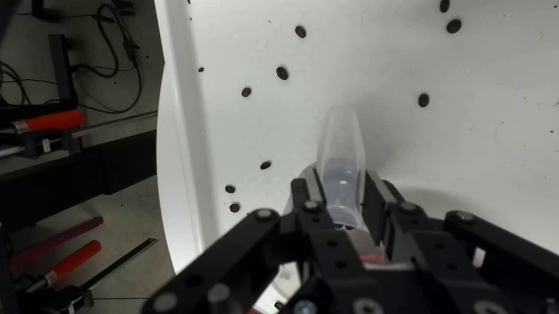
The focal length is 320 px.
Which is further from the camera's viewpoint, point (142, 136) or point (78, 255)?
point (142, 136)

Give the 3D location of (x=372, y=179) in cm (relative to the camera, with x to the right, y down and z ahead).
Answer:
(4.6, 1.1, 15.7)

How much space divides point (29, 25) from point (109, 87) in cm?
46.3

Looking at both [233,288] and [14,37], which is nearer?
[233,288]

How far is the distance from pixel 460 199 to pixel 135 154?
512mm

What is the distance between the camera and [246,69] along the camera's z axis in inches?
12.07

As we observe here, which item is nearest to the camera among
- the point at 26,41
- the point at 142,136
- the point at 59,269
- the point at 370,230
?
the point at 370,230

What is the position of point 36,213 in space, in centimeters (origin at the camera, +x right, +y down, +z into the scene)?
(-32.2, 7.5, 42.5)

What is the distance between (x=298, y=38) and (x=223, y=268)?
0.238 metres

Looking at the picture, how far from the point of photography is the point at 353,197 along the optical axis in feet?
0.551

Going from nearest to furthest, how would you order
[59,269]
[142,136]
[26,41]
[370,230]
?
[370,230], [59,269], [142,136], [26,41]

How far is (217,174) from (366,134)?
0.163m

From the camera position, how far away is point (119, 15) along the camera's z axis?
1186mm

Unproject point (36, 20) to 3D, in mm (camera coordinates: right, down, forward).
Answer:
(-1012, -568, 1336)

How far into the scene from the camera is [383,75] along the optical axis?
26.8cm

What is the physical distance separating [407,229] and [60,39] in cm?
155.1

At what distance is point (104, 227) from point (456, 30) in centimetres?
169.1

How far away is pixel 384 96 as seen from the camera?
0.271 metres

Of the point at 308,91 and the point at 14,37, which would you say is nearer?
the point at 308,91

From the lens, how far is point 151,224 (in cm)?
144.2

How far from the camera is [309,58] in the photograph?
0.285 m

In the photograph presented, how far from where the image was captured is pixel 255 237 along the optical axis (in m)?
0.106

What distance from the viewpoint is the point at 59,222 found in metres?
1.658
